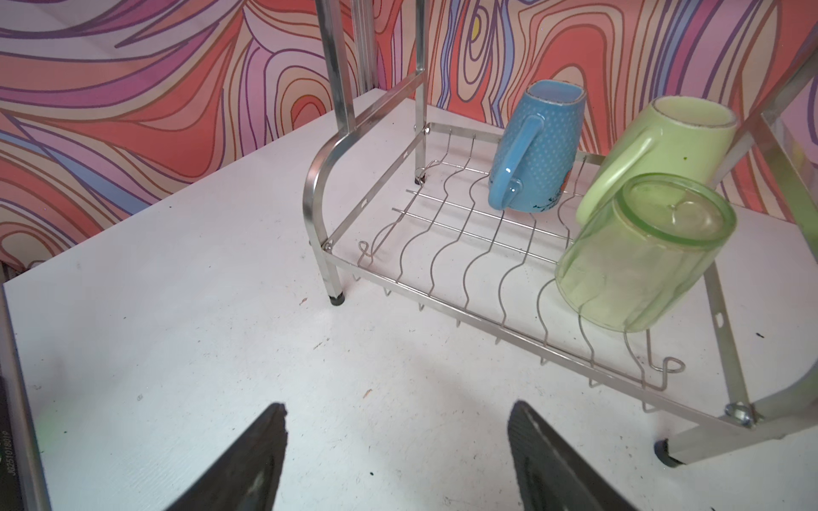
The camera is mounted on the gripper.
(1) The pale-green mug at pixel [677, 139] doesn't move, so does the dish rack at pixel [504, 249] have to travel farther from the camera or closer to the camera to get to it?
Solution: closer
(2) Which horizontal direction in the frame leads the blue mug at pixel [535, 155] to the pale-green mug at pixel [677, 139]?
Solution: right
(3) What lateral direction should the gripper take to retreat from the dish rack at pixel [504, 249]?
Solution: left
